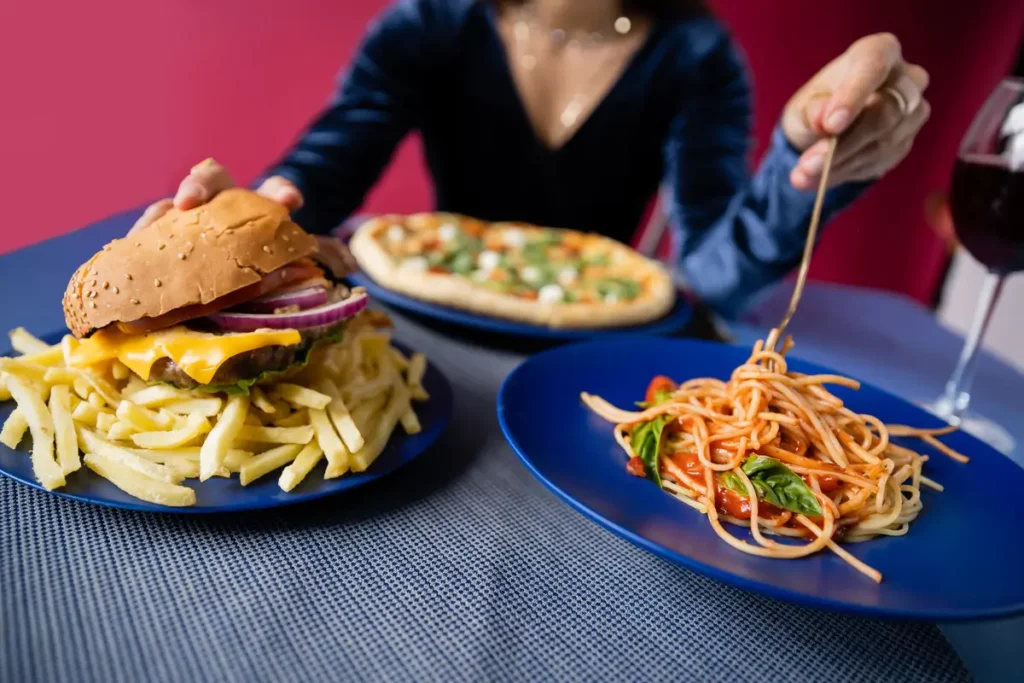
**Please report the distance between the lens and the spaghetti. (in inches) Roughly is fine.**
18 in

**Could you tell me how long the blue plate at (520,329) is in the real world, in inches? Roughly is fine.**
9 in

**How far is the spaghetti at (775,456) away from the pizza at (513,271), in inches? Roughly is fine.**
13 in

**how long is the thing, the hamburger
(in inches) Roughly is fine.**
6 in

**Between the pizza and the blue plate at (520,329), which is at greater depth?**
The pizza

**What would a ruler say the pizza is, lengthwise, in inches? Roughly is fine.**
10 in

